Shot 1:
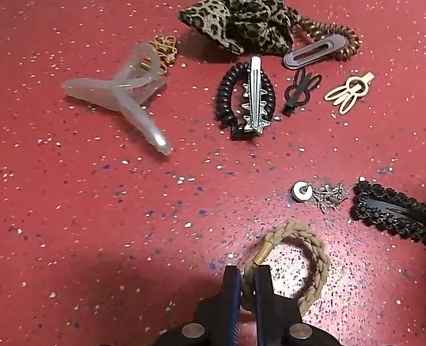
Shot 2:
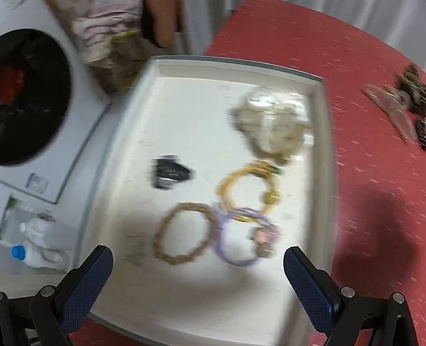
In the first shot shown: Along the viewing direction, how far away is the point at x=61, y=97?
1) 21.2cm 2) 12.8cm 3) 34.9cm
1
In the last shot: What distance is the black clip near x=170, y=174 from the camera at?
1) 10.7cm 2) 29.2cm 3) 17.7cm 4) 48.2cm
3
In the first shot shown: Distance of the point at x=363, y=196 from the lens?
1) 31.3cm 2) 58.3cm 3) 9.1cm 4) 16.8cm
4
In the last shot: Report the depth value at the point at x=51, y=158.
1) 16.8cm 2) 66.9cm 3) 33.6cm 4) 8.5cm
2
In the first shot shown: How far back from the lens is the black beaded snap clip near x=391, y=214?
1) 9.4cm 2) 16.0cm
2
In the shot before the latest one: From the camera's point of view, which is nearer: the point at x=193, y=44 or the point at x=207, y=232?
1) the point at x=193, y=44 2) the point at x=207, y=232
2
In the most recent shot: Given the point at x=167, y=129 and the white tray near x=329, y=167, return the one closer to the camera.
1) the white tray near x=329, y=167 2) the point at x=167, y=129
1
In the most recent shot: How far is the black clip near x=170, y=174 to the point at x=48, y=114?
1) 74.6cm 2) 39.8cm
1
